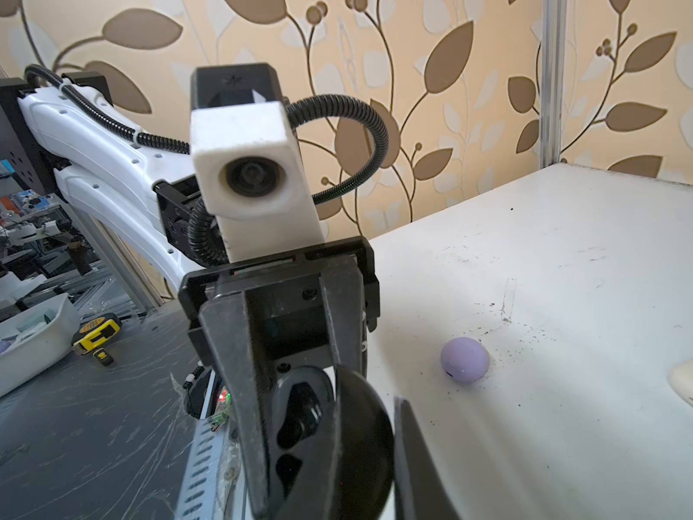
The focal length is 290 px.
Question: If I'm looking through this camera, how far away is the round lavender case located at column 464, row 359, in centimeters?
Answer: I'd say 30.7 centimeters.

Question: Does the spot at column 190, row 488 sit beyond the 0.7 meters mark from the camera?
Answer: no

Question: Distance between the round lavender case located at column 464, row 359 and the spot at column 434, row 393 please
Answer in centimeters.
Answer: I'd say 4.7 centimeters.

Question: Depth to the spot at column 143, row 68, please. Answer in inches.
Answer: The depth is 20.1 inches.

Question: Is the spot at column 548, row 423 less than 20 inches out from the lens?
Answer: yes

